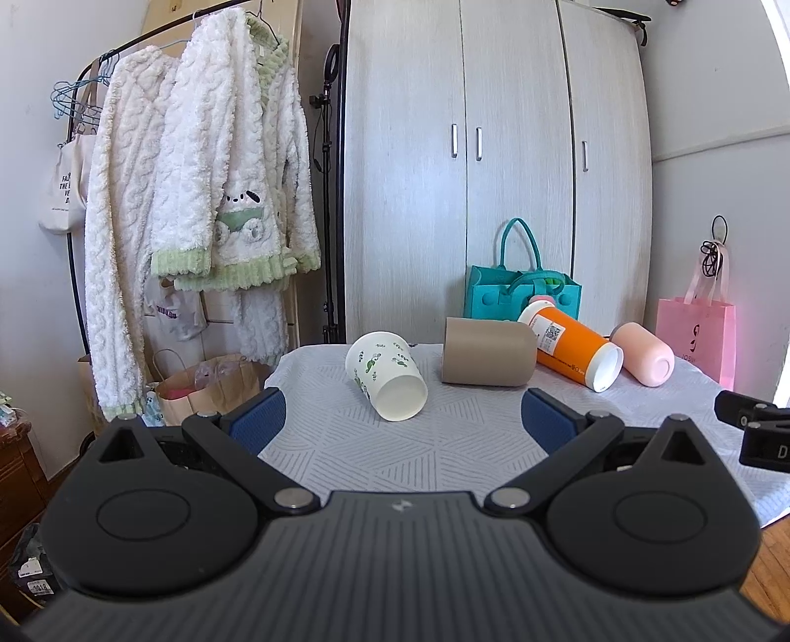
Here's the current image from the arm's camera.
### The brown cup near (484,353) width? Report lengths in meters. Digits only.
0.072

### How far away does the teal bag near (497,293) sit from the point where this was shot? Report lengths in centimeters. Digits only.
85.6

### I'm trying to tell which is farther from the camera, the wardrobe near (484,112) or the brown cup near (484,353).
wardrobe

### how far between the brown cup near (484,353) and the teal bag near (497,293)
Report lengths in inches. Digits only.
19.6

